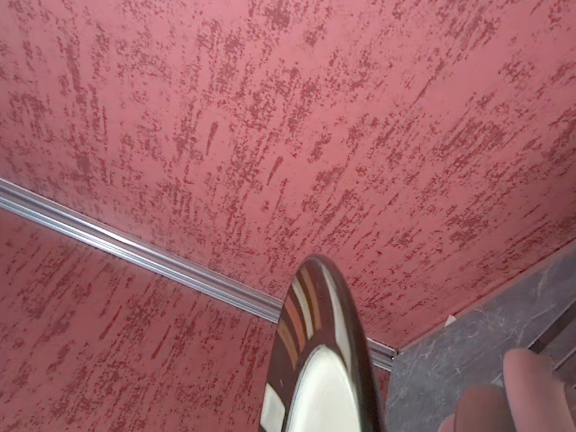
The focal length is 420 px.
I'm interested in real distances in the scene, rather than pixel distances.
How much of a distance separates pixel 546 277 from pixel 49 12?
65.4 cm

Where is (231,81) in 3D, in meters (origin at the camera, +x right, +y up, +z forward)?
(-0.057, 0.140, 0.518)

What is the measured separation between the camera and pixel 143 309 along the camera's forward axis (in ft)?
2.762

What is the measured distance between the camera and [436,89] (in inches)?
16.93

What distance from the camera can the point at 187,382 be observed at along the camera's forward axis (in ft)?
2.606

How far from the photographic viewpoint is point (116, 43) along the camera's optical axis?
53.7cm

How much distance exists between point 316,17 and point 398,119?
0.427 feet

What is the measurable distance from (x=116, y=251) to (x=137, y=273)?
54 mm

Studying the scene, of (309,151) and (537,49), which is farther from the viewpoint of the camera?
(309,151)

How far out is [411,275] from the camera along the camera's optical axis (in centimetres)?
68.2

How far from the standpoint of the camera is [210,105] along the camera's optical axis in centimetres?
55.7

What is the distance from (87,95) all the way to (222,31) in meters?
0.236

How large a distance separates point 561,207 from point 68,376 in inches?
30.89

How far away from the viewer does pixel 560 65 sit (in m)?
0.367

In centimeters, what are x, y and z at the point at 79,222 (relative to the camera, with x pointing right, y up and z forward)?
(-36.1, -1.7, 86.9)

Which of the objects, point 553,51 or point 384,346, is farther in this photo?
point 384,346

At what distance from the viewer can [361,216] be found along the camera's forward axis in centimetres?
61.6

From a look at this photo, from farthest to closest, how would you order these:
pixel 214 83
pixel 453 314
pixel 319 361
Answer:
1. pixel 453 314
2. pixel 214 83
3. pixel 319 361

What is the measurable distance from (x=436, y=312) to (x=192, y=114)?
1.670ft

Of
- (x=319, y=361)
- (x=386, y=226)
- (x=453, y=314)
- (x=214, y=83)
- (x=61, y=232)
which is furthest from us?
(x=61, y=232)

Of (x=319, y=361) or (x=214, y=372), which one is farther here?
(x=214, y=372)

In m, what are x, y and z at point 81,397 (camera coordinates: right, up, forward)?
(-0.318, -0.276, 0.744)

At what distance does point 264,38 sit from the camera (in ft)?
1.520
